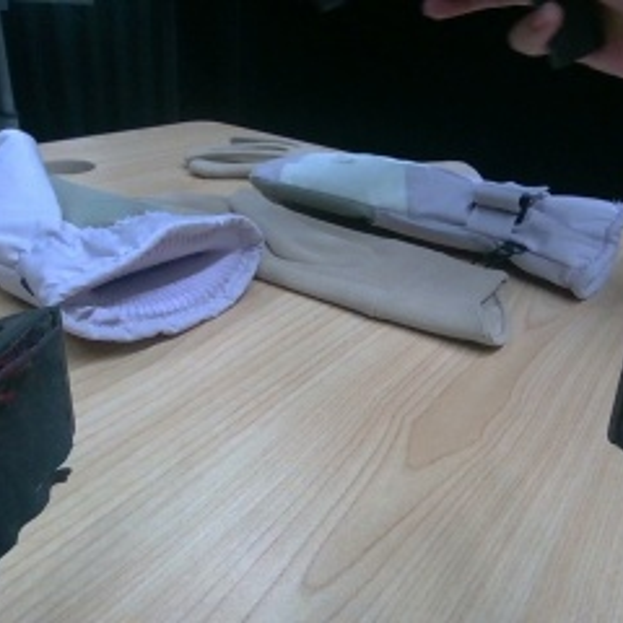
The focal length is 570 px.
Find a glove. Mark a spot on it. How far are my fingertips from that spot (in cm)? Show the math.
Where the fingertips would meet: pixel (336, 349), depth ≈ 11.4 cm
Glove: pixel (434, 203), depth ≈ 34.4 cm
Forward = object depth - fingertip depth = 34.4 - 11.4 = 23.0 cm
Right of the fingertips ≈ 8.0 cm
Down from the fingertips ≈ -7.4 cm
Straight-line distance = sqrt(forward^2 + right^2 + down^2) = sqrt(23.0^2 + 8.0^2 + (-7.4)^2) = 25.5 cm
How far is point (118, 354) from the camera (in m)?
0.235
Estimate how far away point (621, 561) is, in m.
0.161
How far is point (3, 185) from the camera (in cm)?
28.7
